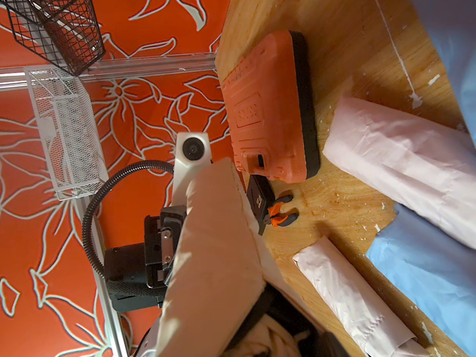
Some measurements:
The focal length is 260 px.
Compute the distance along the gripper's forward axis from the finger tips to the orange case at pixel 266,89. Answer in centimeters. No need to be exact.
Projected onto the approach axis, the distance from the fingertips to the orange case at pixel 266,89 comes to 34 centimeters.
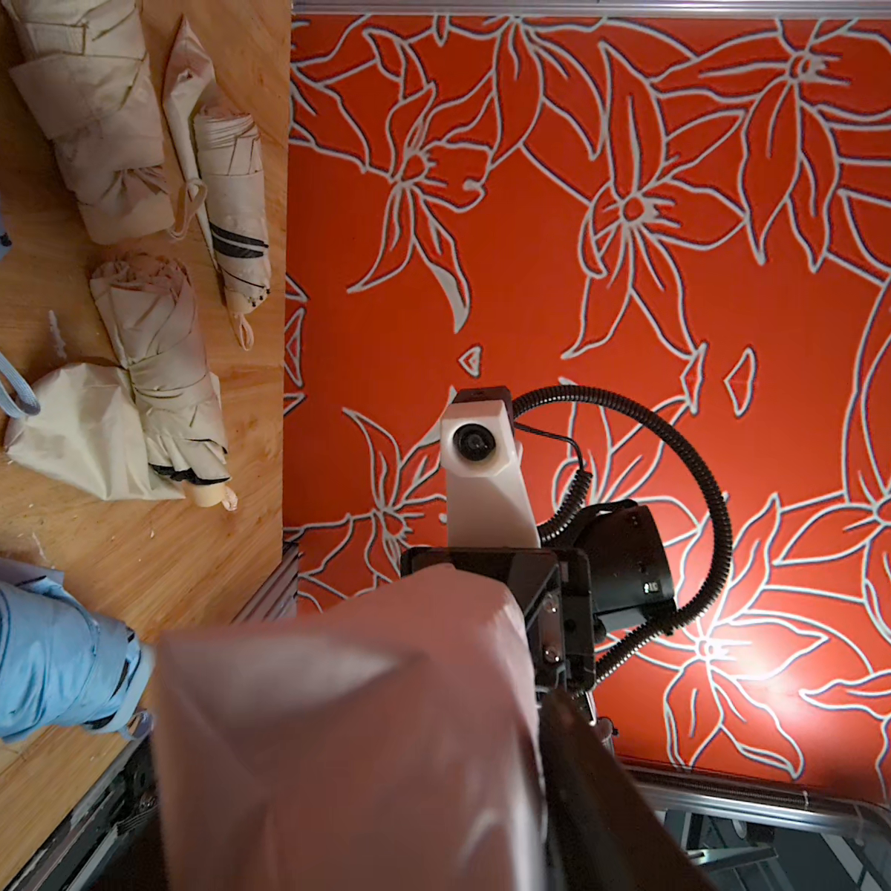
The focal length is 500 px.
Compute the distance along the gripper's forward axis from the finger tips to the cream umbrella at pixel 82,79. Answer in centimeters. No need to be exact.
Projected onto the approach axis, the distance from the fingertips to the cream umbrella at pixel 82,79 comes to 24 centimeters.
